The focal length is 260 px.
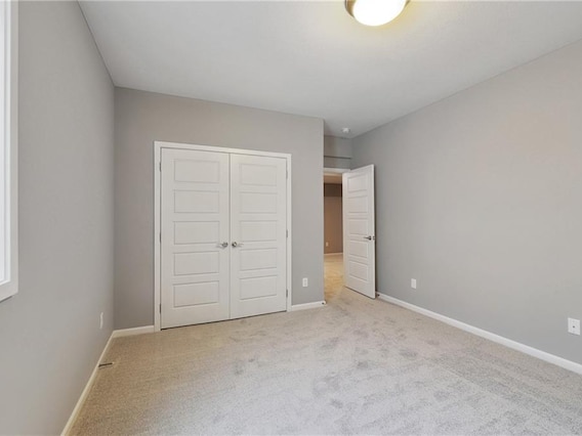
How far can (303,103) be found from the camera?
10.6ft

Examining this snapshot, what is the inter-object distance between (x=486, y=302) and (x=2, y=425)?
11.4 ft

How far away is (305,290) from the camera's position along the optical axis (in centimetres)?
359

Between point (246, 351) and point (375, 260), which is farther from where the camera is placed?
point (375, 260)

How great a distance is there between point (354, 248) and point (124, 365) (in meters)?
3.35

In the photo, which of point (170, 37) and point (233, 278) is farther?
point (233, 278)

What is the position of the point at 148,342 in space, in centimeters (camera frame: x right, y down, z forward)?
(-141, 123, 261)

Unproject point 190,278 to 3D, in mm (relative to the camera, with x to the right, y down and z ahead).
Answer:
(-1157, 699, 3028)

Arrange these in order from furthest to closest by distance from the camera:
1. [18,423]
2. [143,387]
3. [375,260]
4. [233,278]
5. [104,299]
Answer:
[375,260] → [233,278] → [104,299] → [143,387] → [18,423]

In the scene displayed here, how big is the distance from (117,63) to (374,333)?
359 centimetres

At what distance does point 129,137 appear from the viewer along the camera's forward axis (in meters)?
2.82

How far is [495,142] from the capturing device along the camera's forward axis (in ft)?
8.49

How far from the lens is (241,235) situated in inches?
128

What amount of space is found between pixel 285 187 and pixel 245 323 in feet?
5.72

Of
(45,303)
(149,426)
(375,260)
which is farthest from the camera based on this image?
(375,260)

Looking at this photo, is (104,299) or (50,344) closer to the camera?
(50,344)

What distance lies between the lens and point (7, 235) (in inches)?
38.5

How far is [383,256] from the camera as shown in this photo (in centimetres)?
400

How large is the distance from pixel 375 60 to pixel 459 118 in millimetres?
1299

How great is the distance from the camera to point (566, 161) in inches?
83.3

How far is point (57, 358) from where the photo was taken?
4.61 ft

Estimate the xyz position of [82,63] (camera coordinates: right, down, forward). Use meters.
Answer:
(-1.42, -1.05, 1.81)

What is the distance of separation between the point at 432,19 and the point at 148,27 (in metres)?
2.04
